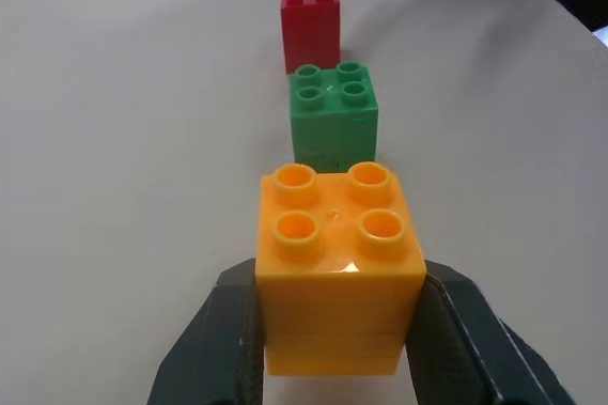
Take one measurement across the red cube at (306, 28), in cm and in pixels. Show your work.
Actual span: about 3.0 cm
Opposite edges: (281, 28), (340, 28)
Span in the image = 340 - 281 = 59 px
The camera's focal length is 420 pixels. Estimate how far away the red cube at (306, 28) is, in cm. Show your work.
Distance from the camera = focal length * actual span / span in the image = 420 * 3.0 / 59 = 21.4 cm
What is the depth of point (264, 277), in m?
0.08
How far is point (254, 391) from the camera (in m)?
0.07
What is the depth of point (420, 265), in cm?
7.8
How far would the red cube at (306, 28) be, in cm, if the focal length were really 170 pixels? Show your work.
Distance from the camera = focal length * actual span / span in the image = 170 * 3.0 / 59 = 8.6 cm
